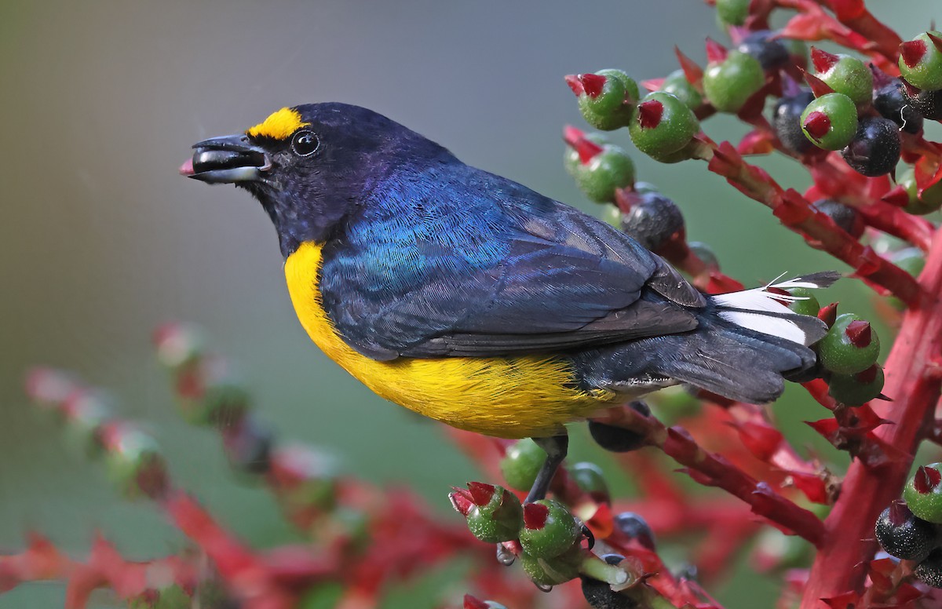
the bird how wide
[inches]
About 1.7 in across.
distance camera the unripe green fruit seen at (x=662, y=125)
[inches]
It's 8.8 in away.
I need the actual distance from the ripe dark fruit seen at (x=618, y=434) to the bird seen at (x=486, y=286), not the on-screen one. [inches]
~1.6 in
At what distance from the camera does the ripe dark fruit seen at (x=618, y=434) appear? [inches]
Estimated at 9.6 in.
